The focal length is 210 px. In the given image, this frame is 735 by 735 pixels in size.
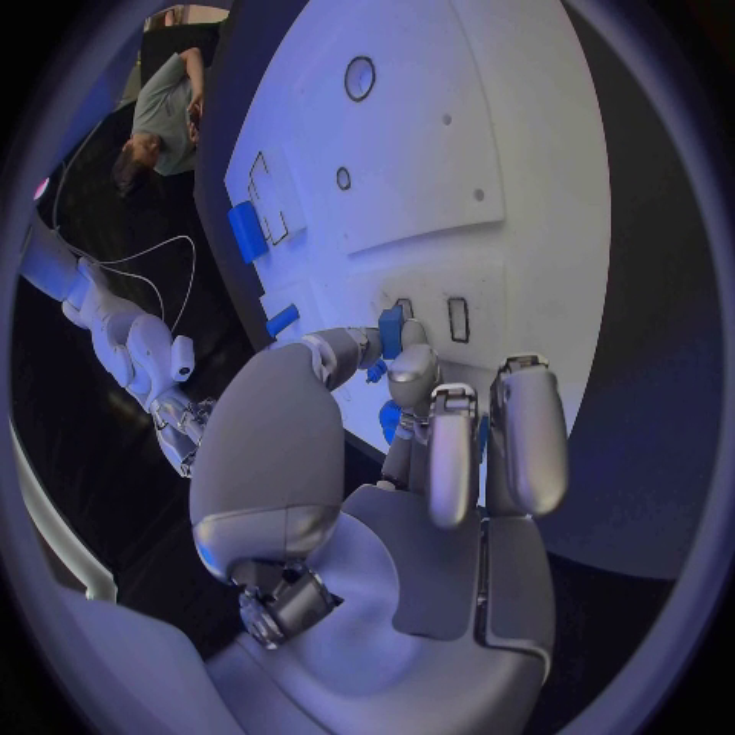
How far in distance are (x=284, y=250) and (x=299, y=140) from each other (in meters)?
0.10

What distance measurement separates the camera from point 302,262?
0.19 metres

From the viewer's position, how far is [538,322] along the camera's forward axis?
89 mm

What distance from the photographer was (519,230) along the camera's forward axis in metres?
0.08

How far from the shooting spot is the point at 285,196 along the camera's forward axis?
0.14 m

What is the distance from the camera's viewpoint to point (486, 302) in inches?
3.93

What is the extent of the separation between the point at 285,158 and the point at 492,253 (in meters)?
0.17

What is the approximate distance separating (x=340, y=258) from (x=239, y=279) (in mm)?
303

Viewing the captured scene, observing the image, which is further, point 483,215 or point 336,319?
point 336,319

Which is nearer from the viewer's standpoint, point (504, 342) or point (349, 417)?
point (504, 342)

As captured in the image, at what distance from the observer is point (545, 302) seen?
8.2 centimetres

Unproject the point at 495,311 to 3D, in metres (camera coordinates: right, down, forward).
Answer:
(0.067, -0.024, 0.099)

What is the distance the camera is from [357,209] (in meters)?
0.12

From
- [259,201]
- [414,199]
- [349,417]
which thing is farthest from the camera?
[349,417]

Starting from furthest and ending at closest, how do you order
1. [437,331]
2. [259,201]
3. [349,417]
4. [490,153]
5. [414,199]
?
[349,417] → [259,201] → [437,331] → [414,199] → [490,153]

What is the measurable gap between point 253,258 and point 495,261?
23.6 centimetres

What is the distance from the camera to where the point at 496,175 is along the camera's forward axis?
0.07m

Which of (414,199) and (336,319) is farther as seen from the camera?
(336,319)

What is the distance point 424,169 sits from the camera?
0.275 feet

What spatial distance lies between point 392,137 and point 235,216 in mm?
194

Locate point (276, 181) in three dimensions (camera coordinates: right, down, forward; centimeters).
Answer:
(-7.9, -12.5, 13.7)

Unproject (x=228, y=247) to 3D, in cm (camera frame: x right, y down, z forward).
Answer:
(-26.5, -18.1, 31.1)

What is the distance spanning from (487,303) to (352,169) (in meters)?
0.10
